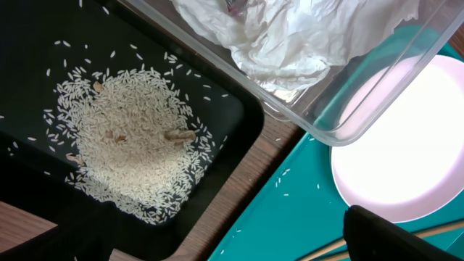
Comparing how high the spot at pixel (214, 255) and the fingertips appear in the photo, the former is lower.
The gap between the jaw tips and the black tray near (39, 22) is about 229mm.
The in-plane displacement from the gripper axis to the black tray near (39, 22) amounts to 163mm to the left and 68mm up.
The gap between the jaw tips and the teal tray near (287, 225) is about 214mm.
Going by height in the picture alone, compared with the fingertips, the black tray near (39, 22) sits higher.
